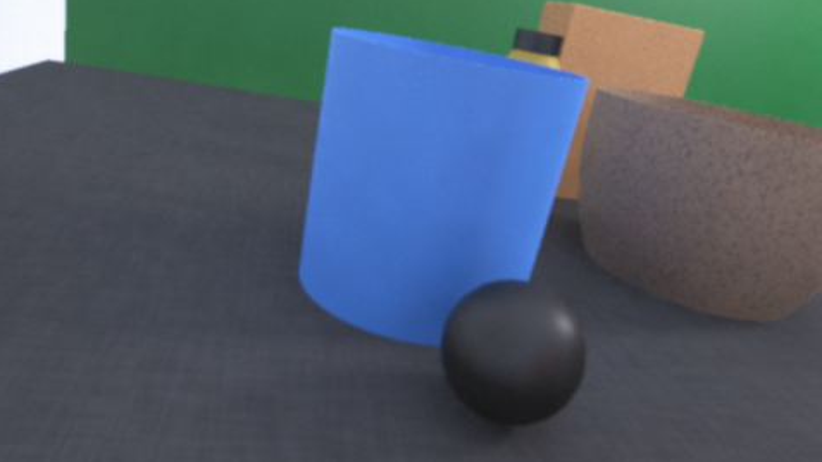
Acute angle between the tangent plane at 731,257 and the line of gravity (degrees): 15
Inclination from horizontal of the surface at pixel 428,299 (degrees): 89
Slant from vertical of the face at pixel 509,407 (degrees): 18
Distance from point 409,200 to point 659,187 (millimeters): 145
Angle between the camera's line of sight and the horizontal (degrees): 20
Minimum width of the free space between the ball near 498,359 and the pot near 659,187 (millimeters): 122
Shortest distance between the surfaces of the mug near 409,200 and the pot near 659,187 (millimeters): 59
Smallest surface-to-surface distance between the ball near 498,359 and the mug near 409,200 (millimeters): 14
